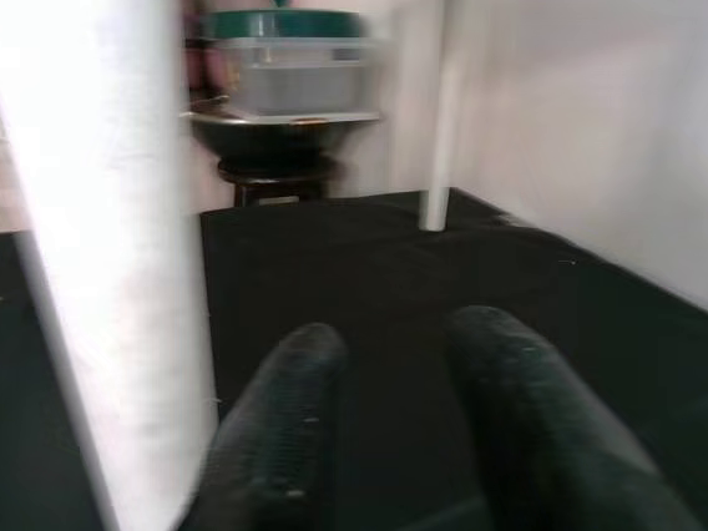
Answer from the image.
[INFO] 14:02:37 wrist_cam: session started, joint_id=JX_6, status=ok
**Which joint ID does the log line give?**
The log line gives the joint ID as JX_6.

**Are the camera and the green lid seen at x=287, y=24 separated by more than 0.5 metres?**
Yes.

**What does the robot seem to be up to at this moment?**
No clear task is visible, as the gripper is just open over a dark surface with nothing between its fingers.

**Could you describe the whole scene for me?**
Two dark gripper fingers reach out over a black surface, with a thick white post close by on the left and a thinner white pole further back. In the background, a clear container and something green sit on a wide dark bowl-like object on top of a stool. Pale walls surround the area, and the picture is somewhat blurry.

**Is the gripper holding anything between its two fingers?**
No, there is nothing between the fingers.

